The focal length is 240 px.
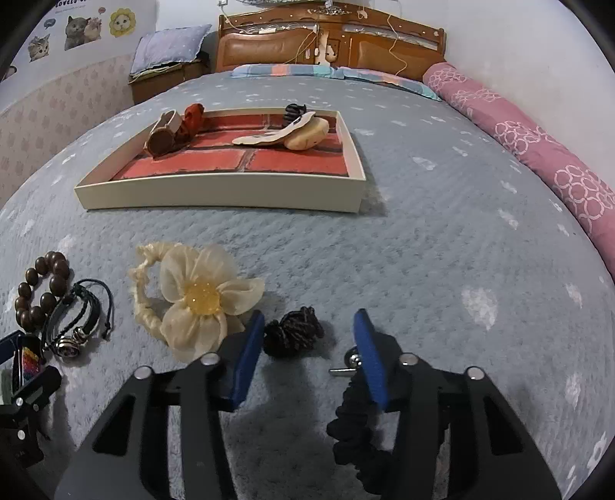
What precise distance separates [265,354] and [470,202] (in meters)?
0.28

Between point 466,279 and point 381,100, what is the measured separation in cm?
77.6

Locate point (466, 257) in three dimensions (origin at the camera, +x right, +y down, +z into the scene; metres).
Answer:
(0.137, 0.004, 0.173)

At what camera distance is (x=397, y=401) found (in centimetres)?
5.7

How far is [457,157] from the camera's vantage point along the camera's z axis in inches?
13.30

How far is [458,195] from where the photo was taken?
242 millimetres

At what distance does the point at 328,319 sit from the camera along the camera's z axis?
0.448ft

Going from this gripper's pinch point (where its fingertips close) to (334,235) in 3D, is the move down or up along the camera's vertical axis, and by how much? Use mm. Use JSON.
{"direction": "up", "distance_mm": 50}

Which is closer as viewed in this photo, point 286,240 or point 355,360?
point 355,360

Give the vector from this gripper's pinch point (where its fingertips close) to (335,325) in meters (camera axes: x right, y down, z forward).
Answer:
(0.015, 0.006, 0.004)

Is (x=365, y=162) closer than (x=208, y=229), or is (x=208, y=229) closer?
(x=208, y=229)

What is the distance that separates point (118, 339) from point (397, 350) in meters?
0.16

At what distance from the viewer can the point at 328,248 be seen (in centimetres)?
17.5

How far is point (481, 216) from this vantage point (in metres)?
0.22

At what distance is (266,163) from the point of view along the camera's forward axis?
258 millimetres

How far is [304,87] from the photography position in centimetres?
74.0

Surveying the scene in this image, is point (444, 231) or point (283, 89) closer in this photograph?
point (444, 231)

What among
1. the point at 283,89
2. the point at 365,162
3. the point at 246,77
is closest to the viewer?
the point at 365,162

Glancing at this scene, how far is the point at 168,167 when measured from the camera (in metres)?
0.25

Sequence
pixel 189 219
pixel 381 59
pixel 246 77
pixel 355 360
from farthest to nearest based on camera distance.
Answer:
pixel 381 59 > pixel 246 77 > pixel 189 219 > pixel 355 360

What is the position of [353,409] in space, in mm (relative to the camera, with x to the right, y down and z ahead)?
(21, 71, 89)

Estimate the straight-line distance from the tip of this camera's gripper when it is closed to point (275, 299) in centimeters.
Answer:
2.7

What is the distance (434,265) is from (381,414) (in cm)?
11.8

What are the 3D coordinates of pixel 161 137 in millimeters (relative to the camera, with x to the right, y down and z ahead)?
(-209, -163, 260)

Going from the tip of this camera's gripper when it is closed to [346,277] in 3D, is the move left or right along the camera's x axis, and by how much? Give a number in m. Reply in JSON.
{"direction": "right", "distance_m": 0.025}

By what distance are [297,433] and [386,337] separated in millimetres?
64

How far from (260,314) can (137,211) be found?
0.612 ft
